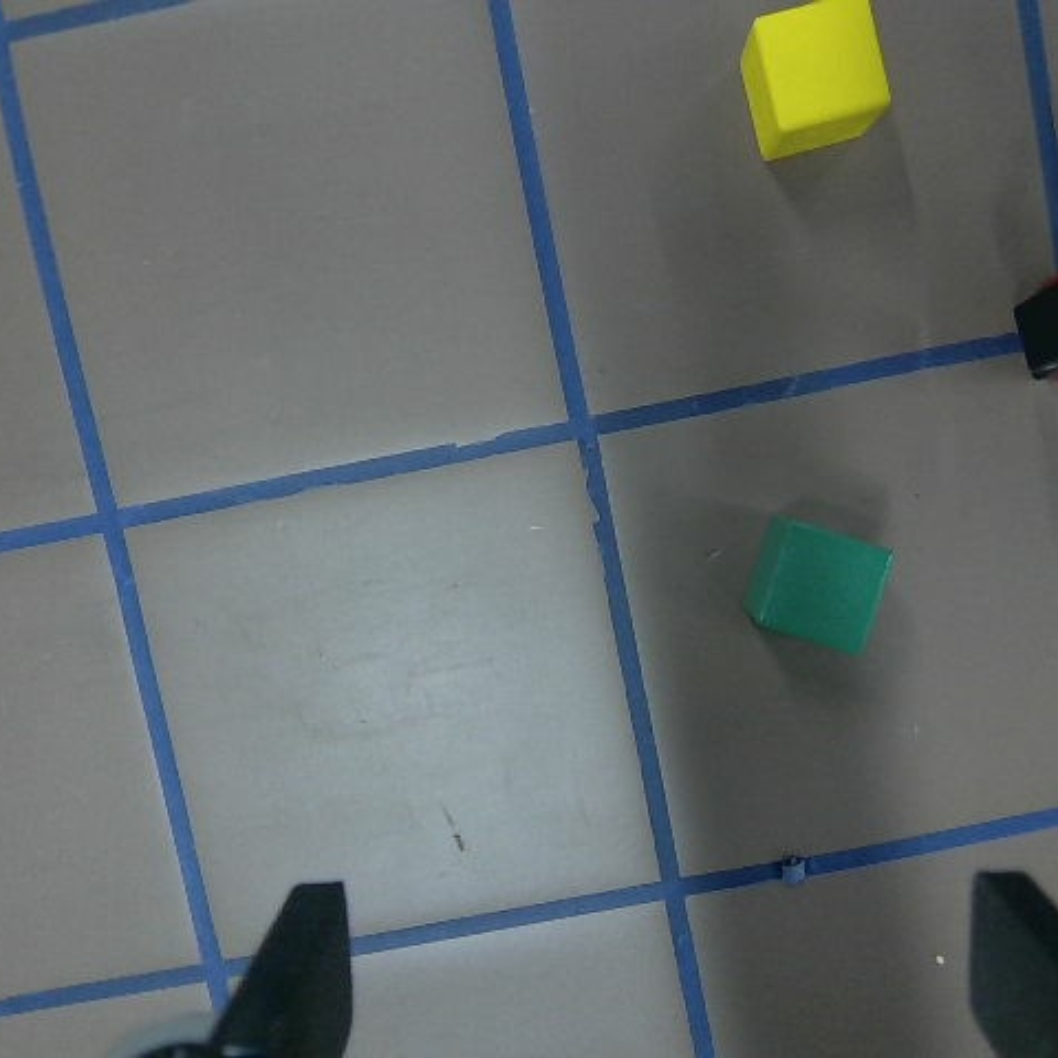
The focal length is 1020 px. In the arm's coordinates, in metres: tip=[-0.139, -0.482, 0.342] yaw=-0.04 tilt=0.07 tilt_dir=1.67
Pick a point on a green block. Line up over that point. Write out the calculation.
Green block: at (818, 578)
Going straight down, the gripper lands at: (610, 616)
Error right in the picture ≈ 0.092 m
Error up in the picture ≈ 0.023 m
Picture right, in the arm's axes = (cos(yaw), sin(yaw)) = (cos(-0.04), sin(-0.04)) = (0.999, -0.040)
Picture up, in the arm's axes = (-sin(yaw), cos(yaw)) = (0.040, 0.999)
Move = error right × picture right + error up × picture up = 0.092 × (0.999, -0.040) + 0.023 × (0.040, 0.999) = (0.093, 0.019) m
Goal = tip + move = (-0.139, -0.482) + (0.093, 0.019) = (-0.046, -0.463) m
Distance to move = √(0.093² + 0.019²) = 0.095 m
Lined up before moving (within 0.02 m)? 0.095 ≥ 0.02, so no
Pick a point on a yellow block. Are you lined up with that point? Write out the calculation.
Yellow block: at (814, 67)
Going straight down, the gripper lands at: (610, 616)
Error right in the picture ≈ 0.089 m
Error up in the picture ≈ 0.242 m
Picture right, in the arm's axes = (cos(yaw), sin(yaw)) = (cos(-0.04), sin(-0.04)) = (0.999, -0.040)
Picture up, in the arm's axes = (-sin(yaw), cos(yaw)) = (0.040, 0.999)
Move = error right × picture right + error up × picture up = 0.089 × (0.999, -0.040) + 0.242 × (0.040, 0.999) = (0.099, 0.238) m
Goal = tip + move = (-0.139, -0.482) + (0.099, 0.238) = (-0.040, -0.244) m
Distance to move = √(0.099² + 0.238²) = 0.258 m
Lined up (within 0.02 m)? 0.258 ≥ 0.02, so no
